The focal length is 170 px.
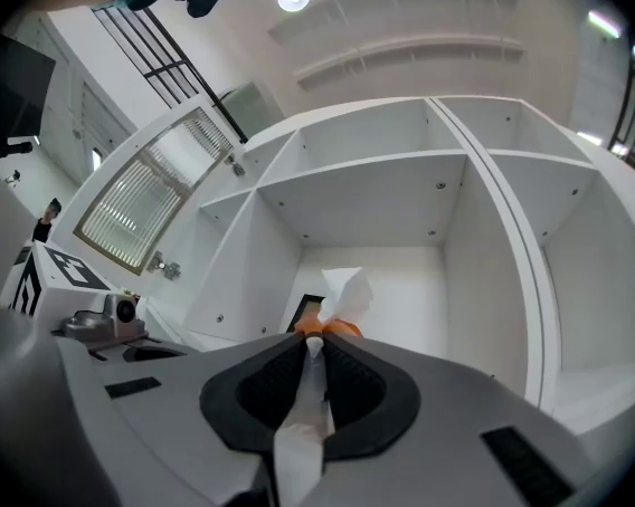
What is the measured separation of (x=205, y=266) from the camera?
1.634ft

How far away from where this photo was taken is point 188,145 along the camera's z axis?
411mm

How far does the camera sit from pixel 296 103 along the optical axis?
9.106 ft

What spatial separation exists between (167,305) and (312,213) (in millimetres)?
483

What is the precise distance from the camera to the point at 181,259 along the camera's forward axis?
0.424 meters

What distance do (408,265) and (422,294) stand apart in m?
0.074

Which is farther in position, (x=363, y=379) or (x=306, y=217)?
(x=306, y=217)

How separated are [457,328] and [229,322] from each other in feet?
1.313

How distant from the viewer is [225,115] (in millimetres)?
1937

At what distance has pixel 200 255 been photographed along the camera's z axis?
48.3cm

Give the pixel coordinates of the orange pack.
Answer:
(319, 327)

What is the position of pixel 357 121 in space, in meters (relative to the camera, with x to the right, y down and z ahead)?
(0.120, -0.394, 0.419)

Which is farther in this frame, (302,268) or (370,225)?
(302,268)

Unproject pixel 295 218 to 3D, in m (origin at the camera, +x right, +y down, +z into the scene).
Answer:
(-0.053, -0.086, 0.406)

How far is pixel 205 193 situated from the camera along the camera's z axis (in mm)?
484

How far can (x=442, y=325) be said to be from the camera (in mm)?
281

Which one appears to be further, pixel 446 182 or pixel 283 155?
pixel 283 155

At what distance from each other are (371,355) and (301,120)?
87.15 inches
